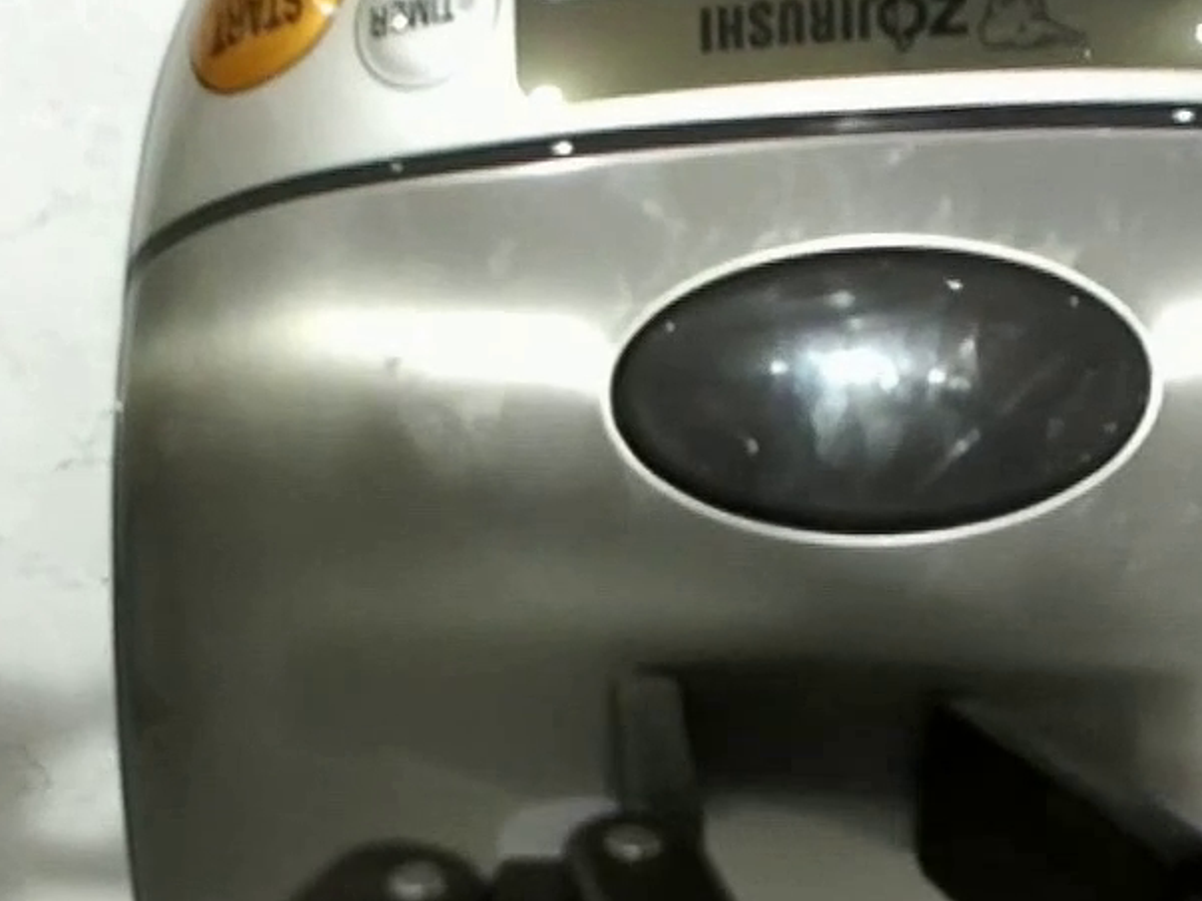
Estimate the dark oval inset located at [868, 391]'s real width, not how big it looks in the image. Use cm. 3.1 centimetres
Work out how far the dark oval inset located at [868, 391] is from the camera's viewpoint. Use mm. 161 millimetres
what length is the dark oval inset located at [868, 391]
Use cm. 5.8 centimetres
